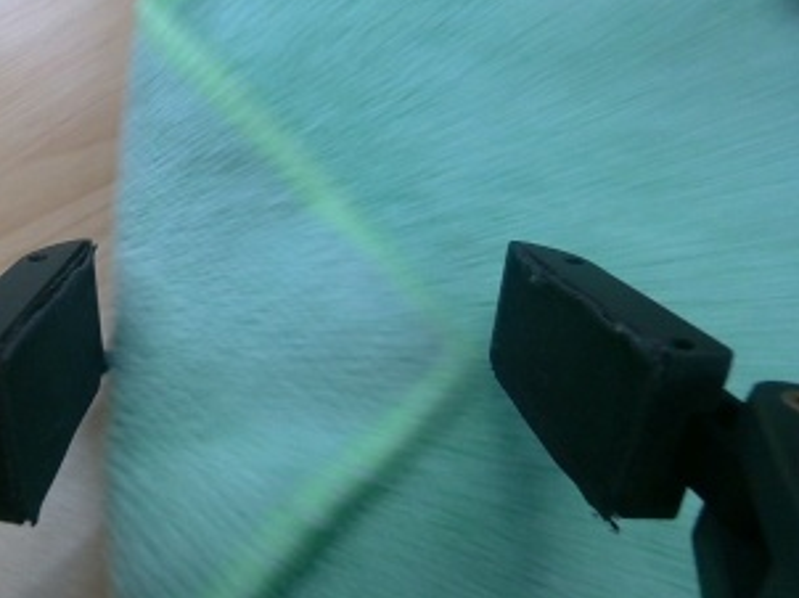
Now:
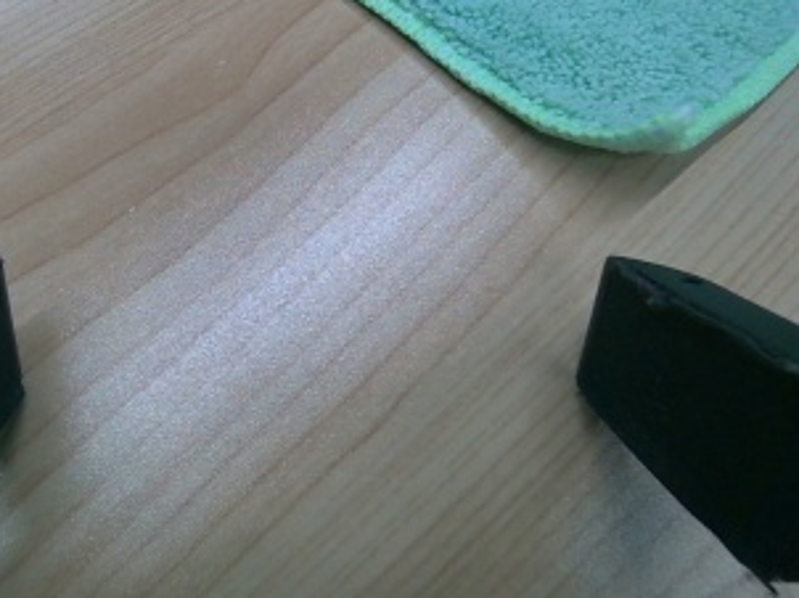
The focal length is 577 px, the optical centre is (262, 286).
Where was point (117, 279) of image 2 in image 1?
out of view
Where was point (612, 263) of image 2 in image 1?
on the gripper
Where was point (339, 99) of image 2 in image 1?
out of view
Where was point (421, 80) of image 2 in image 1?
out of view
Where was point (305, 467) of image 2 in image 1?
out of view
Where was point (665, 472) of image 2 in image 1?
on the gripper
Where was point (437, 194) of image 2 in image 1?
out of view
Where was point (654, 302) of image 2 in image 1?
on the gripper
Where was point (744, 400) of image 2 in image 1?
on the gripper
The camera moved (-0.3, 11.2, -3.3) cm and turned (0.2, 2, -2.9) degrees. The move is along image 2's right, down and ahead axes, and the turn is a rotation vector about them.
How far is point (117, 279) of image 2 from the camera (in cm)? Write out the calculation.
Match in image 1: out of view, so can't triangulate
Estimated depth ~ 10.4 cm
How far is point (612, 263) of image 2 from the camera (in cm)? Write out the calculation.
Match in image 1: it moves with the camera, so can't triangulate
Estimated depth ~ 7.8 cm
